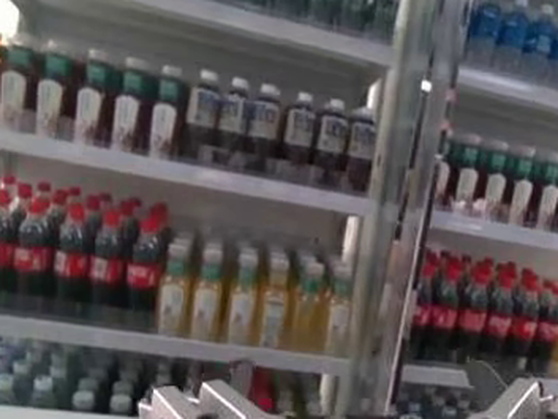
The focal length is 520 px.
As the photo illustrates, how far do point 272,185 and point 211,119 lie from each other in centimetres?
19.3

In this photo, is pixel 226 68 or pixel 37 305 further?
pixel 226 68

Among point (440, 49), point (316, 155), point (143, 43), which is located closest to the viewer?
point (440, 49)

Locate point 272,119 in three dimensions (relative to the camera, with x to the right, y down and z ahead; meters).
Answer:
(-0.010, -0.193, 1.148)

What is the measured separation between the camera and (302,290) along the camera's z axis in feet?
3.765

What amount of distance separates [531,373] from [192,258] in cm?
86.2

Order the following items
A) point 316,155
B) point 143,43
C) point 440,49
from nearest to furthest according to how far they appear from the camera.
point 440,49, point 316,155, point 143,43

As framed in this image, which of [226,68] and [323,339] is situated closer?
[323,339]

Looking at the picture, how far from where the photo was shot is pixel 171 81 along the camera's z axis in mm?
1131

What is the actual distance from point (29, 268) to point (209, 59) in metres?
0.675

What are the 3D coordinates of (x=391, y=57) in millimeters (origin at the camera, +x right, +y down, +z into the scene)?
(256, -341, 1182)

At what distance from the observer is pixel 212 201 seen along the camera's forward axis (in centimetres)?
142.7

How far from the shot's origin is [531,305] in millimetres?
1192

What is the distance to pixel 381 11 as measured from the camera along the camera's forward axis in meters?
1.201

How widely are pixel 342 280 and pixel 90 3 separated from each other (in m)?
0.835

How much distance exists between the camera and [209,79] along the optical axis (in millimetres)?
1139

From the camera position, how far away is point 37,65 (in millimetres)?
1105

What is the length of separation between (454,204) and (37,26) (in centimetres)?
113.5

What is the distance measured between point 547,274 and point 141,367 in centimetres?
122.8

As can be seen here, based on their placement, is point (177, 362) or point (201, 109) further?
point (177, 362)

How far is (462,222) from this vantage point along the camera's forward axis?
1155 mm

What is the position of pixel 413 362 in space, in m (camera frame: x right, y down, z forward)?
(0.310, 0.352, 1.157)

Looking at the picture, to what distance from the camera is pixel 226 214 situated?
4.706 feet
